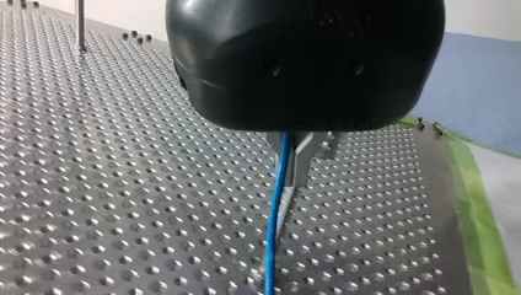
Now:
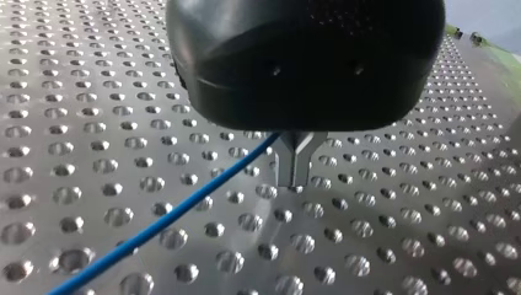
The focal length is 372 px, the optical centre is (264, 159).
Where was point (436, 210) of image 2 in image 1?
out of view
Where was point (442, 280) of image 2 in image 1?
out of view
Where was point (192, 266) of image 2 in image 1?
out of view
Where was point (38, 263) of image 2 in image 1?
out of view
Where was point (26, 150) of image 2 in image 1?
out of view
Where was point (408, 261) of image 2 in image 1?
out of view
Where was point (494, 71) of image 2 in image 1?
[449, 187]
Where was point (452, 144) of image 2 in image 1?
out of view
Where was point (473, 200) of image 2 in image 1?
out of view
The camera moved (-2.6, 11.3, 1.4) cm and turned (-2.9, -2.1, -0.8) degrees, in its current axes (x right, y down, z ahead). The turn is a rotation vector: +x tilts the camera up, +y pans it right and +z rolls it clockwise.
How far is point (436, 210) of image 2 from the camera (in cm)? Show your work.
In image 1: out of view, so can't triangulate
Depth by eye ≈ 16.8 cm
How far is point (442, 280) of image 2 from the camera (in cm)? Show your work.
In image 1: out of view, so can't triangulate
Depth by eye ≈ 13.2 cm
